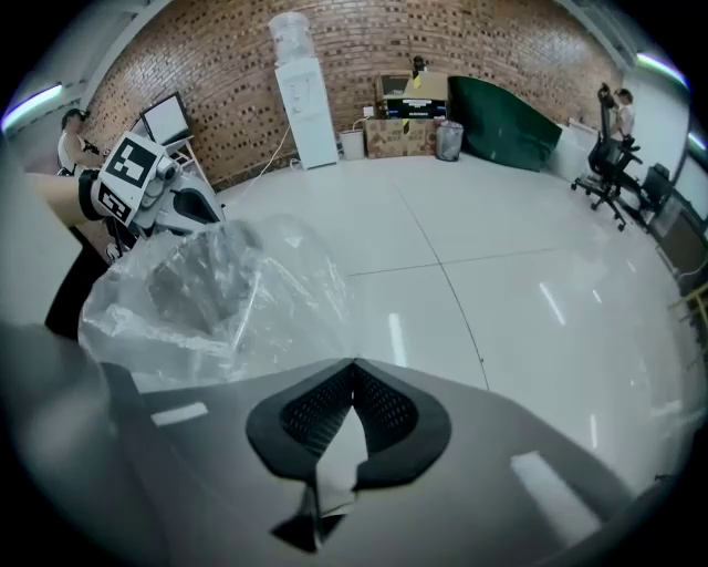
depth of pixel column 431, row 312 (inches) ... 14.5
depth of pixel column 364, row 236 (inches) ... 22.6
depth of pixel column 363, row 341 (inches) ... 14.0
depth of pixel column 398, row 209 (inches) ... 25.7
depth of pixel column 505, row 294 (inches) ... 14.0
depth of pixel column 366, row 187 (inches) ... 32.6
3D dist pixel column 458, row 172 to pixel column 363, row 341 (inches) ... 46.9
